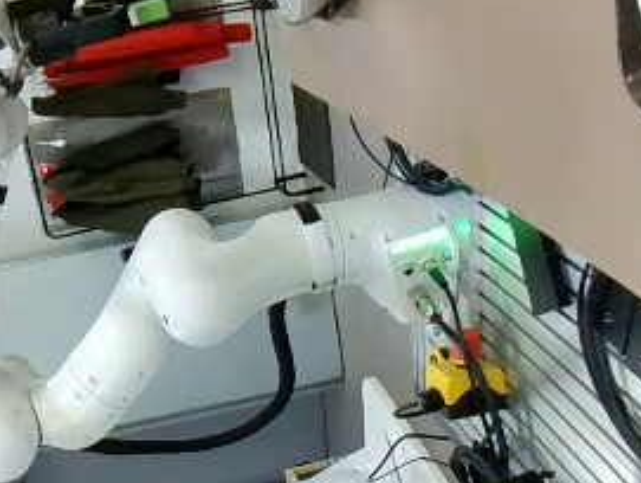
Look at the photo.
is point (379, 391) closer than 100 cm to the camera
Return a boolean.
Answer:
false
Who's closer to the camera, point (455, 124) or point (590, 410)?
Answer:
Point (455, 124), by the look of it.
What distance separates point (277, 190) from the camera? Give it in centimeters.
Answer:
Estimated at 432 cm.
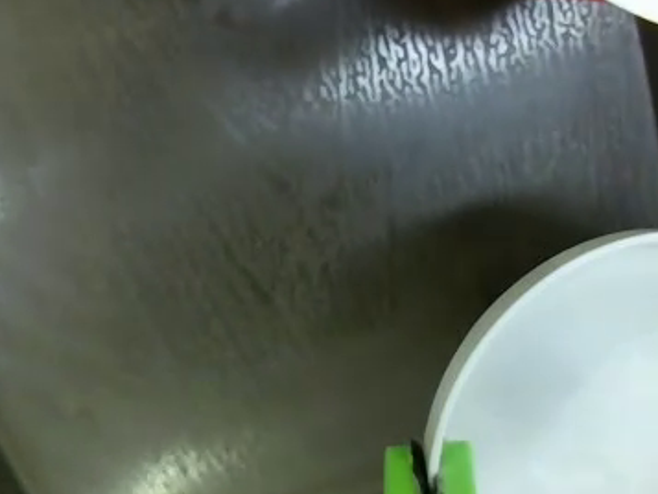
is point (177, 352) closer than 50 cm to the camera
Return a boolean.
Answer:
true
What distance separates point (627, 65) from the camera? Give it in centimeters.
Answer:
Estimated at 19 cm.
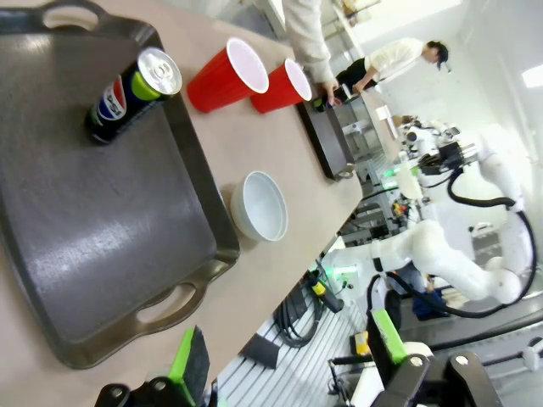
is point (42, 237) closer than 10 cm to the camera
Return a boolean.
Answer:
false
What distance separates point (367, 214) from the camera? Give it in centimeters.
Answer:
Estimated at 247 cm.
